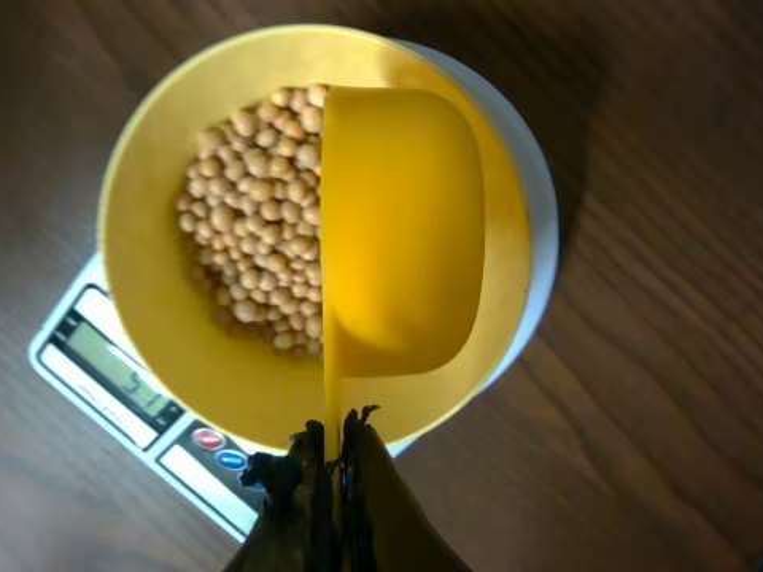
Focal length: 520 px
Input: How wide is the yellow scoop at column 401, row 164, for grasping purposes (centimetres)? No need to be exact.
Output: 3 cm
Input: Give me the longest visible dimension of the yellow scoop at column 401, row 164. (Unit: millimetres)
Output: 57 mm
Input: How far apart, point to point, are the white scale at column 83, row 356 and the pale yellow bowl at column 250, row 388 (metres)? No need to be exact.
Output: 0.10 m
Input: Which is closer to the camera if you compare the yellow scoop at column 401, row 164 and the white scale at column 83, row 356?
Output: the yellow scoop
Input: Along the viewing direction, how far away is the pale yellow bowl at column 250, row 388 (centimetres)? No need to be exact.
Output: 17 cm
